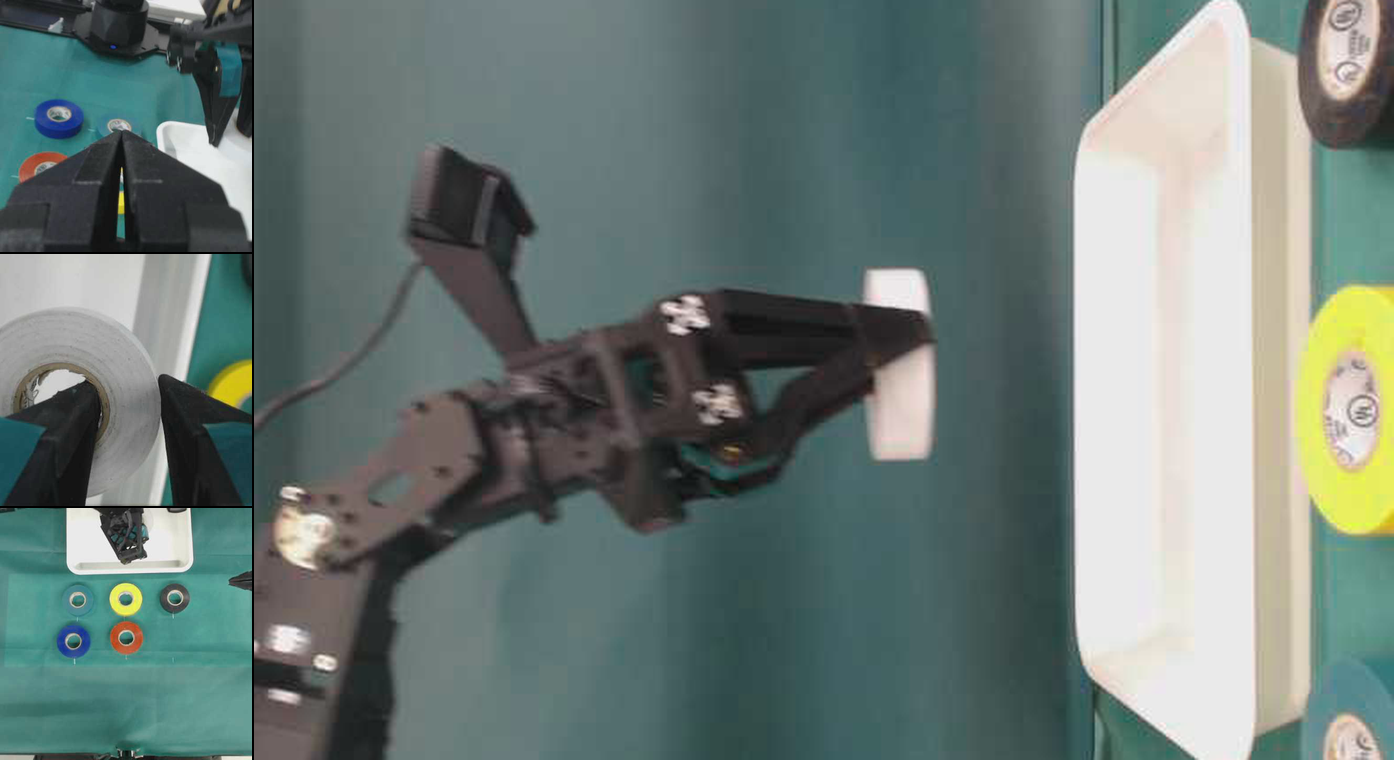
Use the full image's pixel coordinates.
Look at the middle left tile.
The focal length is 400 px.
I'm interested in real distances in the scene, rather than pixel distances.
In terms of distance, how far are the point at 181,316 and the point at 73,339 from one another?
0.479 ft

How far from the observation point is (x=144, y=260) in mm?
292

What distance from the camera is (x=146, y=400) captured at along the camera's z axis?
5.74 inches

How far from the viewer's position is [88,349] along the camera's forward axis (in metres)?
0.14

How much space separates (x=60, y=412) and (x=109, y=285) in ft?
0.69

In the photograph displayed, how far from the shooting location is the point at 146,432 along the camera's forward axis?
15.0 cm

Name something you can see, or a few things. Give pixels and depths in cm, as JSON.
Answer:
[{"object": "pale cardboard core", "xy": [105, 402], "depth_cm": 14.5}]

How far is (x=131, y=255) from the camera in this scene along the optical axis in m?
0.29

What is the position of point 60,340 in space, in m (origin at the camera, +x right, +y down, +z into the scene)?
(-0.023, -0.014, 0.139)

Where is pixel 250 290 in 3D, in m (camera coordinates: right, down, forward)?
(0.092, -0.066, 0.290)

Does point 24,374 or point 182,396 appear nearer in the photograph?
point 182,396

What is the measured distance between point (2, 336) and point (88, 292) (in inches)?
6.56

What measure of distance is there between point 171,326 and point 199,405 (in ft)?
0.59

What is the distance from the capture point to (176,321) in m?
0.28

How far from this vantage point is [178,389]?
12.8 centimetres

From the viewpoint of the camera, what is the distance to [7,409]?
0.15 m

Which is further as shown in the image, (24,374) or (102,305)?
(102,305)

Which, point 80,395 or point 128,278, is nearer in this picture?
point 80,395
